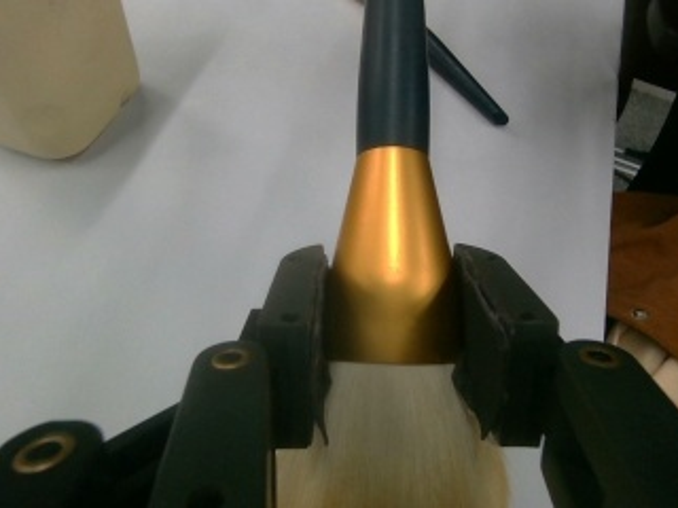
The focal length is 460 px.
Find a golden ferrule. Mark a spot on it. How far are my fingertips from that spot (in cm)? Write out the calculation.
Where the fingertips would meet: at (385, 284), depth: about 11.4 cm
Golden ferrule: at (390, 324), depth: about 7.9 cm
Ahead = object depth - fingertip depth = 7.9 - 11.4 = -3.5 cm
Right of the fingertips: about -0.2 cm
Down from the fingertips: about 0.5 cm
Distance = sqrt(ahead^2 + right^2 + down^2) = sqrt((-3.5)^2 + (-0.2)^2 + 0.5^2) = 3.5 cm
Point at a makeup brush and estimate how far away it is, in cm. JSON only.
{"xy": [405, 458], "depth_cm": 7.4}
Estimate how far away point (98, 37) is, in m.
0.218
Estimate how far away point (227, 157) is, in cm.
26.3
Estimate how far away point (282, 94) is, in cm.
29.3
